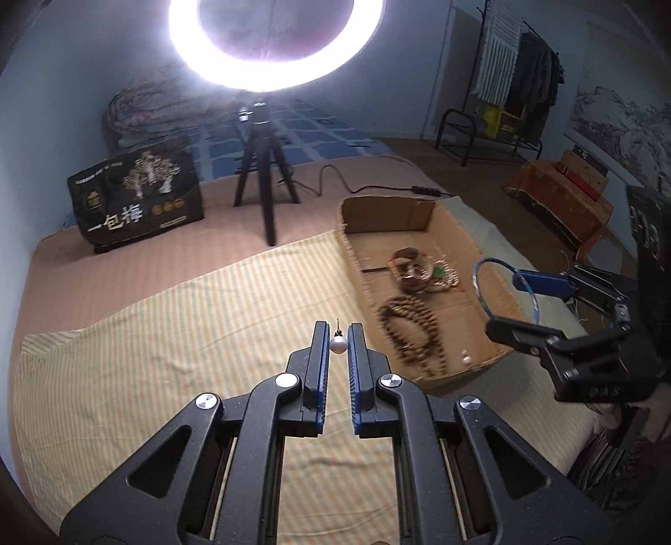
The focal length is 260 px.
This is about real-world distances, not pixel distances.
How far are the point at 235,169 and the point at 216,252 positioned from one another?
31.5 centimetres

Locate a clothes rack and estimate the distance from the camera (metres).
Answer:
(503, 105), 1.497 metres

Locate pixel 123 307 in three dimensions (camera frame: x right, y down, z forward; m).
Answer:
(-0.284, 0.058, 0.254)

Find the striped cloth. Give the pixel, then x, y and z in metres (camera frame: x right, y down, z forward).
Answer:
[189, 335], at (-0.165, 0.080, 0.248)

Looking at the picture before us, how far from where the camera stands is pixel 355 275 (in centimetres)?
27.4

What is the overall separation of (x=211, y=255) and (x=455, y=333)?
34.2cm

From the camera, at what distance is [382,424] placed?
65 millimetres

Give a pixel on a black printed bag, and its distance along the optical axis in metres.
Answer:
[134, 201], 0.310 metres

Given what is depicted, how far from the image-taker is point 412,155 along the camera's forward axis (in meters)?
1.623

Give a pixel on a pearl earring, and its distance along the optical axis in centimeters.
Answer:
[338,345], 11.7 centimeters

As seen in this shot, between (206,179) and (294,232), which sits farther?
(206,179)

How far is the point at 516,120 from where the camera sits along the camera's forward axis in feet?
5.276

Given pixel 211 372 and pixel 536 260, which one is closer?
pixel 211 372

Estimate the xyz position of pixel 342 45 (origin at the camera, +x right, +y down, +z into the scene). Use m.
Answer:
(0.008, -0.268, 0.232)

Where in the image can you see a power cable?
[425, 190]

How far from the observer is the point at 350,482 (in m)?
0.165

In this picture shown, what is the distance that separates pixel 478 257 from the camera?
31.0 centimetres

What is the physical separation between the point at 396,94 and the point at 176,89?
1.543 meters

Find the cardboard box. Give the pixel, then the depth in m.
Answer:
(390, 211), 0.381 m

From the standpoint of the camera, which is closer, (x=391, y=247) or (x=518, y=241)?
(x=391, y=247)

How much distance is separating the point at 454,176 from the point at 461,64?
1189 millimetres

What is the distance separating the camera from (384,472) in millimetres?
174

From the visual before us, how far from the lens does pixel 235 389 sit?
0.217 meters
